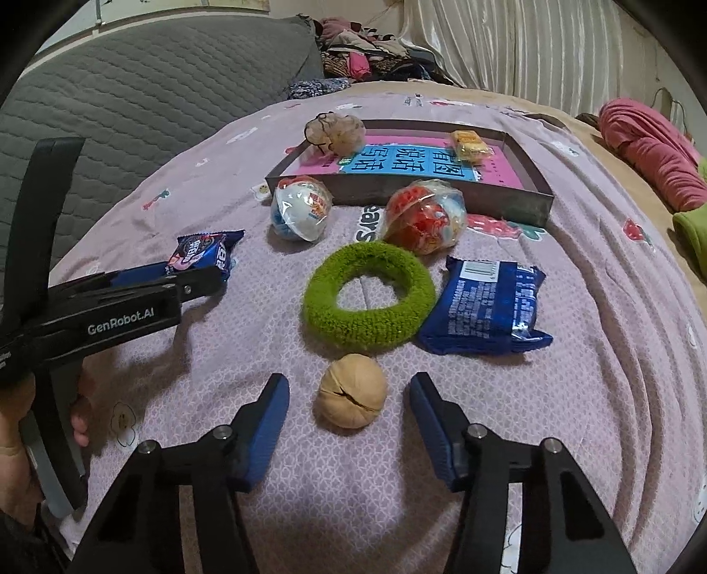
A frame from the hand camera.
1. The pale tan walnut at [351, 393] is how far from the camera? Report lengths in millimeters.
103
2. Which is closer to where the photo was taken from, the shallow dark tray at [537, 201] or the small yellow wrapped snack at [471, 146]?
shallow dark tray
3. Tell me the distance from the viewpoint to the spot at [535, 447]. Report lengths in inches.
2.6
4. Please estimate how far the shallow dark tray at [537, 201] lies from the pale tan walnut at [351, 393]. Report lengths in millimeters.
244
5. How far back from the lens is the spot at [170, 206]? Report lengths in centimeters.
30.1
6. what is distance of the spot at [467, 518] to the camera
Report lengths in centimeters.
4.4
